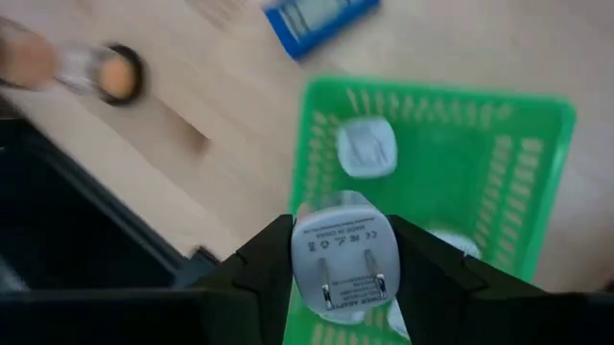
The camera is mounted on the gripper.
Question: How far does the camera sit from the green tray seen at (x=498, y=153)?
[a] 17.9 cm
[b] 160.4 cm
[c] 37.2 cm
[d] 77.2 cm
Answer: [a] 17.9 cm

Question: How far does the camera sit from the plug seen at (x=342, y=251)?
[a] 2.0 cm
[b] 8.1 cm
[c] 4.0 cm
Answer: [b] 8.1 cm

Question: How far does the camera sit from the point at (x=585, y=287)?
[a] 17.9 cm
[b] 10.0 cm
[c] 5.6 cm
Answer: [a] 17.9 cm

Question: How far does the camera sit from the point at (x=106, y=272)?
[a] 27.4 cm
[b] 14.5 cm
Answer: [a] 27.4 cm

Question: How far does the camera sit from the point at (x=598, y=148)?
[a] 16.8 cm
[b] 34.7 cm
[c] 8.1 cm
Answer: [a] 16.8 cm

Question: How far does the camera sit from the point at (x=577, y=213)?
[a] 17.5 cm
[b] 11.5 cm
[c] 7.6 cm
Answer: [a] 17.5 cm

